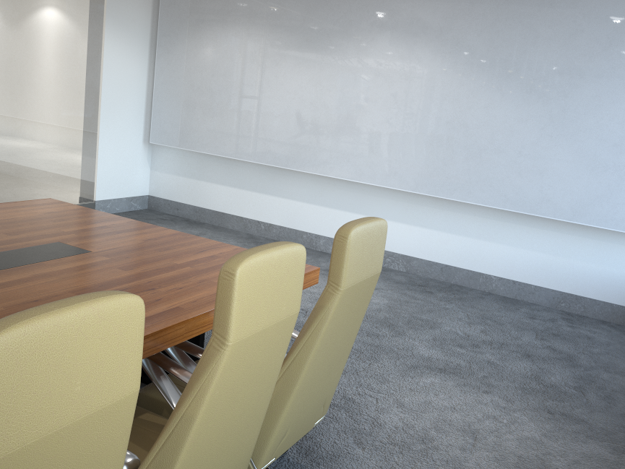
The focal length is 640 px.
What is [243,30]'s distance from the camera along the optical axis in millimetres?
7969

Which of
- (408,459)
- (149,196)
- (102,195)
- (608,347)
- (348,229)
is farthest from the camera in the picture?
(149,196)

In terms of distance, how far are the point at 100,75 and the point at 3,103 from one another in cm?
144

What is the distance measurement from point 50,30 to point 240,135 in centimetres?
247

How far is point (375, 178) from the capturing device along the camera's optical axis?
24.3 ft

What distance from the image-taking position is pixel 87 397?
1408mm

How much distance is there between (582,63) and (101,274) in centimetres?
513

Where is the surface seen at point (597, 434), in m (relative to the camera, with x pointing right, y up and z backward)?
(1.84, -1.29, -4.11)

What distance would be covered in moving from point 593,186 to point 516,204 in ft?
2.50

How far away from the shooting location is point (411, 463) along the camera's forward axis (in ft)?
11.5

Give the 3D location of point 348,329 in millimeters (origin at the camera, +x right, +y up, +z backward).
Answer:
(166, -437, -2936)

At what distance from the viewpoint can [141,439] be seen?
2.63 metres

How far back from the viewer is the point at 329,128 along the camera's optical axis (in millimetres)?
7588

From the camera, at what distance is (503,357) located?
17.2 ft

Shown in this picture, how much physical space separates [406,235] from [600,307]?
87.7 inches

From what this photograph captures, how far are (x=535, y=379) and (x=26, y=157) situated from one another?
591 centimetres

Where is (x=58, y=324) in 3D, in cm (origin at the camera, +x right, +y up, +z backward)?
(-51, -18, -130)

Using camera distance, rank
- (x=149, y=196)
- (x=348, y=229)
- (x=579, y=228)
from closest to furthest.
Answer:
1. (x=348, y=229)
2. (x=579, y=228)
3. (x=149, y=196)

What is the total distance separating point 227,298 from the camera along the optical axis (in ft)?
6.18

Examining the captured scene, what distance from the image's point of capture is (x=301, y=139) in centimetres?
779

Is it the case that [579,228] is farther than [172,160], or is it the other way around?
[172,160]

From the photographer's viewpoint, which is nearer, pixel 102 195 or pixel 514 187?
pixel 514 187

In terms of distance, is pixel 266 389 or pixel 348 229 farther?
pixel 348 229
